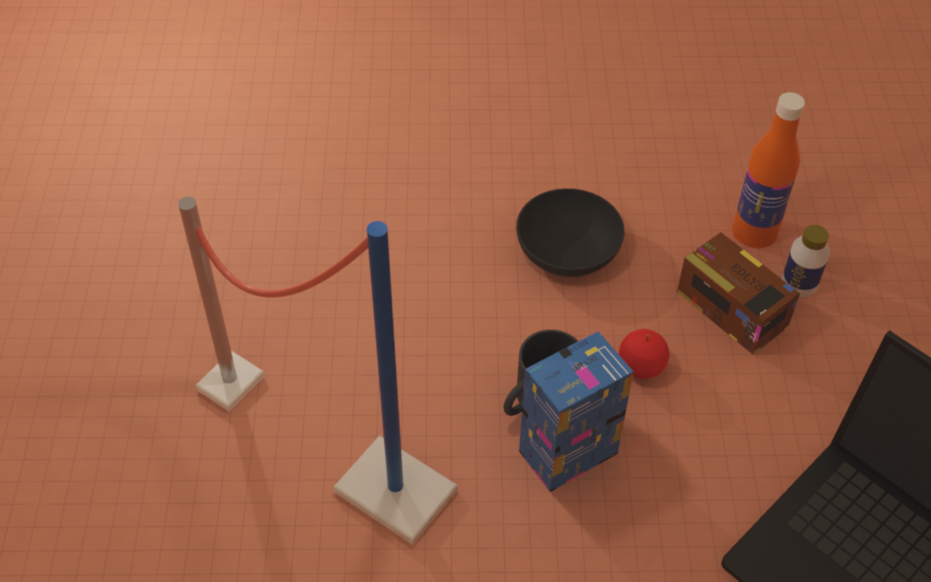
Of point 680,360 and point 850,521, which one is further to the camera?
point 680,360

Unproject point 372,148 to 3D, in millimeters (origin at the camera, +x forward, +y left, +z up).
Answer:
(1752, 130, 198)

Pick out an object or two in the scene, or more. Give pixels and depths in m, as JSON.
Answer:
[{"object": "box", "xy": [737, 292], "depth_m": 1.509}, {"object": "bowl", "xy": [569, 231], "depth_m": 1.654}]

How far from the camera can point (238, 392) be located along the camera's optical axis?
148.0 centimetres

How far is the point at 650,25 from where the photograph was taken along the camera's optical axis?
1921mm

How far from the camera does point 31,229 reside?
1655mm

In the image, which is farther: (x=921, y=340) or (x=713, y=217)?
(x=713, y=217)

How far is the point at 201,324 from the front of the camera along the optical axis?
156.0cm

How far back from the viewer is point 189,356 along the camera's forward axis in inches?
60.21

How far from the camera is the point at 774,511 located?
1390 mm

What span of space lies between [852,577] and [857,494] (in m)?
0.10

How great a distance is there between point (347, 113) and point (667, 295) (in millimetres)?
535

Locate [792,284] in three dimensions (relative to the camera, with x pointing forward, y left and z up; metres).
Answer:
(1.583, -0.410, 0.008)

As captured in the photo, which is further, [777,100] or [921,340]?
[777,100]

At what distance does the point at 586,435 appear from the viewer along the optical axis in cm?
136.4

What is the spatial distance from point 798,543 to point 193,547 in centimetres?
65.7

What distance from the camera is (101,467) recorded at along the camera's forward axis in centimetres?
143.3

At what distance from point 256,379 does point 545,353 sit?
34.5cm
